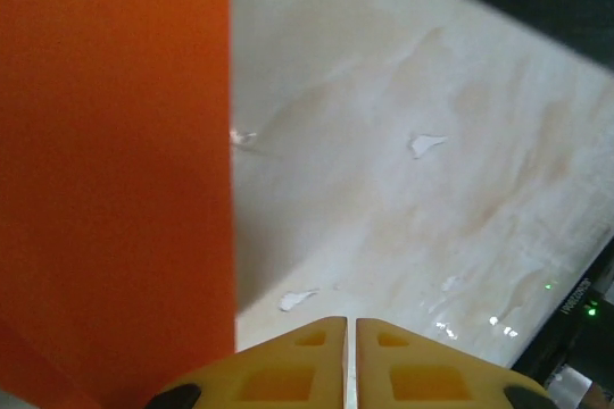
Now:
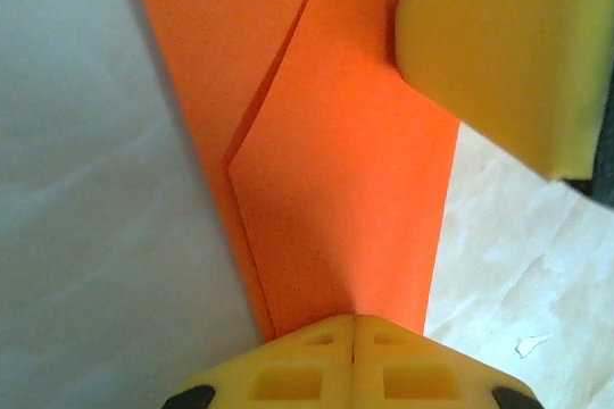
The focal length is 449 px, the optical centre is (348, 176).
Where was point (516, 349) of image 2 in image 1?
[407, 145]
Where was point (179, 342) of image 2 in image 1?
out of view
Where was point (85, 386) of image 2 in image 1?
out of view
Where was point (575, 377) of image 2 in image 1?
[469, 196]
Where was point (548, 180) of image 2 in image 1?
moved
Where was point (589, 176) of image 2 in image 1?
moved
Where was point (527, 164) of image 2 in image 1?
moved
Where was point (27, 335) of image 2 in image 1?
out of view
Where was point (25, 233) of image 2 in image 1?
out of view
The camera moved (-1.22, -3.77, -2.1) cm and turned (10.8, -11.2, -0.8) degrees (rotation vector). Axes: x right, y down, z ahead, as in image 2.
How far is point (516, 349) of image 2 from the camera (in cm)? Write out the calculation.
In image 1: (407, 145)
Lens distortion: small
Corrected for the turn = (407, 145) rotated by (-10.8, 11.2, 0.8) degrees = (501, 232)
Disparity in y = 232 - 349 = -117 px
Pixels from centre = 232 - 176 = 56 px
Depth = (focal length * move down - pixels from centre * move ahead) / disparity = (449 * (-3.77) - 56 * (-2.1)) / (-117) = (-1692.73 - (-117.6)) / (-117) = -1575.13 / (-117) = 13.5 cm
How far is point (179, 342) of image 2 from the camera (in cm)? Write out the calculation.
In image 1: out of view, so can't triangulate
Estimated depth: about 7.4 cm
